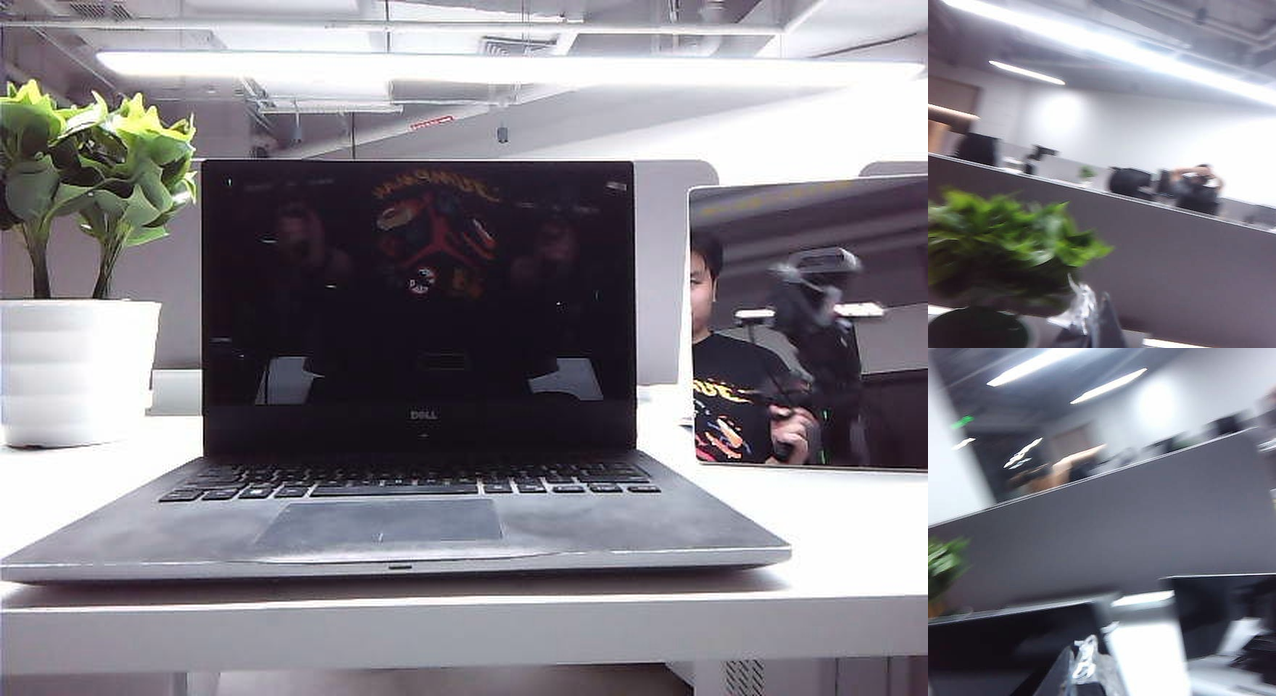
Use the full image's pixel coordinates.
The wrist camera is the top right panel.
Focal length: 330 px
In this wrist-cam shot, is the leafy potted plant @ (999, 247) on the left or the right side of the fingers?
Left, no doubt.
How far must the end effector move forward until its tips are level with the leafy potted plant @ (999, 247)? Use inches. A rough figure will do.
About 9 in, forward only.
